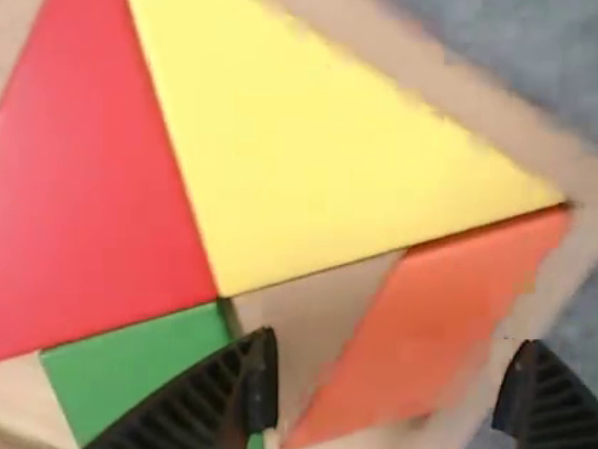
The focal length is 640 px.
Give me the range from the camera to pixel <363, 225>.
That's 12.2 centimetres.
Tell me the distance between the camera and pixel <513, 87>.
The depth is 12.7 centimetres.
How far away from the viewer does pixel <44, 69> sit?
Approximately 11.1 centimetres.
Estimate depth: pixel <407, 211>.
About 12.2 centimetres.
distance pixel <363, 225> and pixel <30, 131>
It's about 6.1 centimetres.
If I'm looking through this camera, how far away is pixel <30, 131>?
Estimated at 11.4 centimetres.
How far into the scene is pixel <88, 241>, counting from the camera?
It's roughly 11.9 centimetres from the lens.
